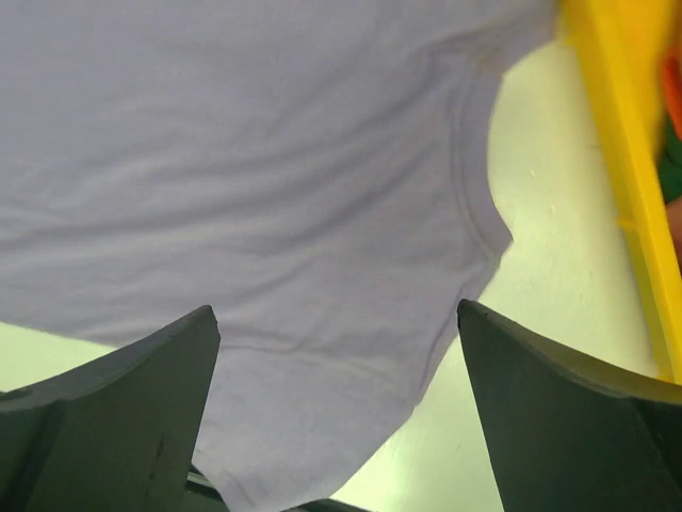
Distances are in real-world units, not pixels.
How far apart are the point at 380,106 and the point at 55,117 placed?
255mm

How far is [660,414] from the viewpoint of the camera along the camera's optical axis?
0.183 feet

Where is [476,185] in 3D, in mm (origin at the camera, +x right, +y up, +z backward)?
(96, 55, -297)

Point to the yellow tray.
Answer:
[613, 149]

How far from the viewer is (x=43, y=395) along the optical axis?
0.240ft

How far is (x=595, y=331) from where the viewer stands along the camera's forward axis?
309mm

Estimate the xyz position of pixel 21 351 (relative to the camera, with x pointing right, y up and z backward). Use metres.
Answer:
(-0.294, -0.082, -0.377)

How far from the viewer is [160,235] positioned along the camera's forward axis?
13.11 inches

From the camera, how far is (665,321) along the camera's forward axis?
240 millimetres

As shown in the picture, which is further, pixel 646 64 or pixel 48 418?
pixel 646 64

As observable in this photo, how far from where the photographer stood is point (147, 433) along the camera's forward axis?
0.308 ft

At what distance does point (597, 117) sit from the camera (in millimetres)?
270

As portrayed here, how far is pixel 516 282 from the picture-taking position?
309 mm

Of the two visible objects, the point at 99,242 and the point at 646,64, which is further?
the point at 99,242

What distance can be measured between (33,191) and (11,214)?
31 millimetres

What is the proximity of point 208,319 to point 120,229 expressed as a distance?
0.801 feet
